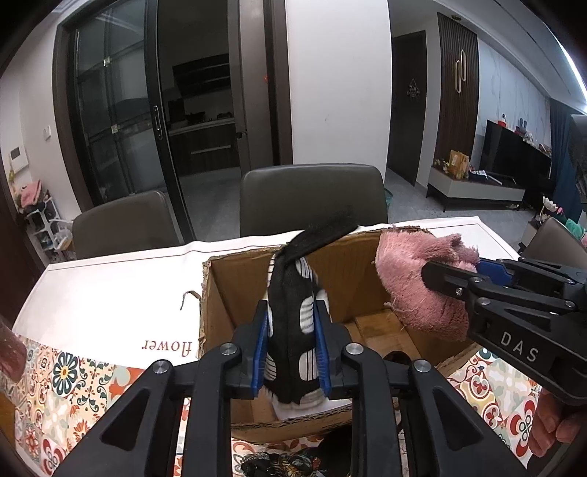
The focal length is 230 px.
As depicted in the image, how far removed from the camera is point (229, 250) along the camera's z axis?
1.479ft

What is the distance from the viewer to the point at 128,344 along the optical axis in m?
0.270

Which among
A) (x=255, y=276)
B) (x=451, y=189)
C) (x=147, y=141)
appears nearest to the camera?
(x=255, y=276)

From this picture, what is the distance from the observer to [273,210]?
532mm

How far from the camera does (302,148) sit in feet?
3.791

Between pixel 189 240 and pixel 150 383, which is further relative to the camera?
pixel 189 240

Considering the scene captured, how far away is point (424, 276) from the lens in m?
0.128

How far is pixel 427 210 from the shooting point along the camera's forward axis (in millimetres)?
2018

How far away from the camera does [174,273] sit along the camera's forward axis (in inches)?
15.78

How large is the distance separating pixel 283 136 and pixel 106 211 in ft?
3.086

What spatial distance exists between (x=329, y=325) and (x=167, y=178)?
1458 mm

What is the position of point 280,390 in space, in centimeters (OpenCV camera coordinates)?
(-0.5, 7.4, 10.1)

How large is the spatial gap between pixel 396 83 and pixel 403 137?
2.887ft

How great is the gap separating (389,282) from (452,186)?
2.342 meters

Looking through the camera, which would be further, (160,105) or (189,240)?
(189,240)

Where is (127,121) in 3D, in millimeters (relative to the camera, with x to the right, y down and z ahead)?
(-1005, -786, 944)

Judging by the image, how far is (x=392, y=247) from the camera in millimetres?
161

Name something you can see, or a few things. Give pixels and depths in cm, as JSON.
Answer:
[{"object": "black-and-white spotted oven mitt", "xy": [292, 330], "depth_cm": 9.5}, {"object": "desk", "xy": [110, 286], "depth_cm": 36.9}, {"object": "cardboard box", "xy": [224, 294], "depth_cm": 21.8}]
